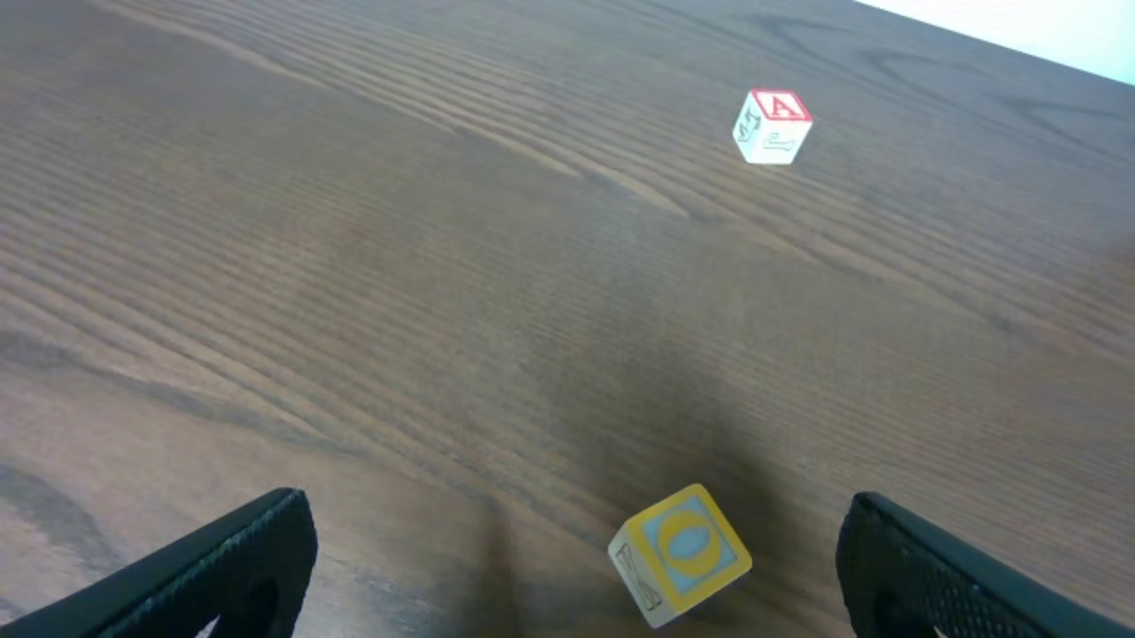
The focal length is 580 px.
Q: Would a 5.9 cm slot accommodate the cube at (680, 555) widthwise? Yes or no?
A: yes
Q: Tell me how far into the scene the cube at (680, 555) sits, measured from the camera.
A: 17.0 cm
